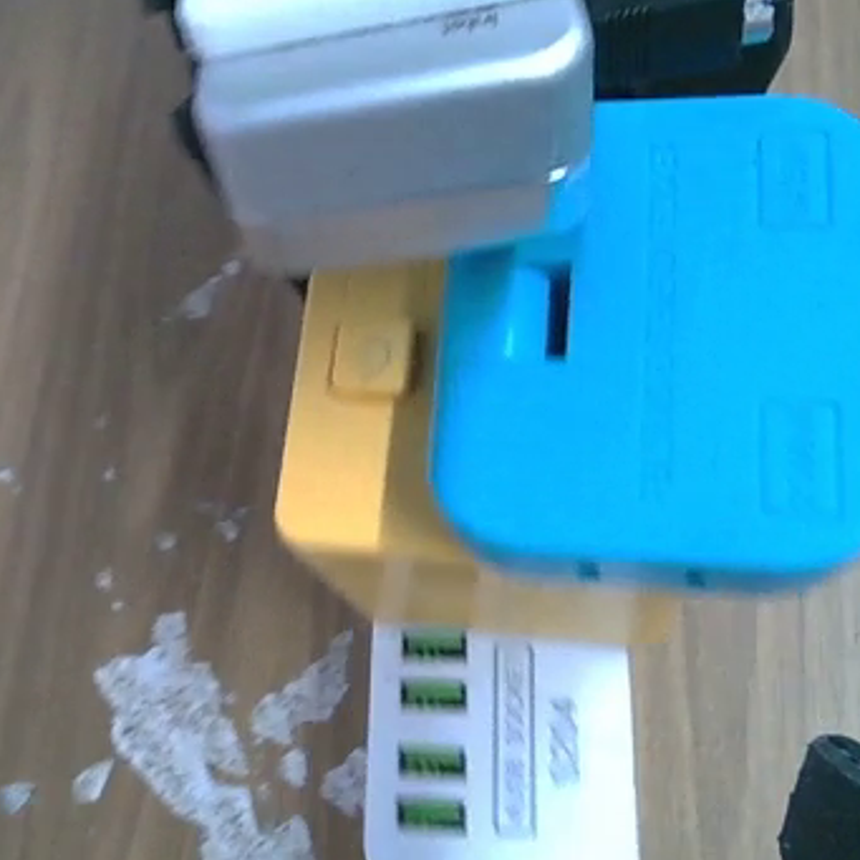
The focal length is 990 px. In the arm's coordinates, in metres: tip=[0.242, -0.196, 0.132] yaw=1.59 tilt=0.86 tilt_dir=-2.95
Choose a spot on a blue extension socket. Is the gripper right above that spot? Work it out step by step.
Blue extension socket: at (674, 379)
Spot straight below the gripper: (422, 834)
Error right in the image ~ 0.040 m
Error up in the image ~ 0.045 m
Image right, in the arm's axes = (cos(yaw), sin(yaw)) = (cos(1.59), sin(1.59)) = (-0.019, 1.000)
Image up, in the arm's axes = (-sin(yaw), cos(yaw)) = (-1.000, -0.019)
Move = error right * image right + error up * image up = 0.040 * (-0.019, 1.000) + 0.045 * (-1.000, -0.019) = (-0.046, 0.039) m
Target = tip + move = (0.242, -0.196) + (-0.046, 0.039) = (0.196, -0.157) m
Length of the move = sqrt((-0.046)**2 + 0.039**2) = 0.060 m
Lined up (within 0.02 m)? 0.060 >= 0.02, so no
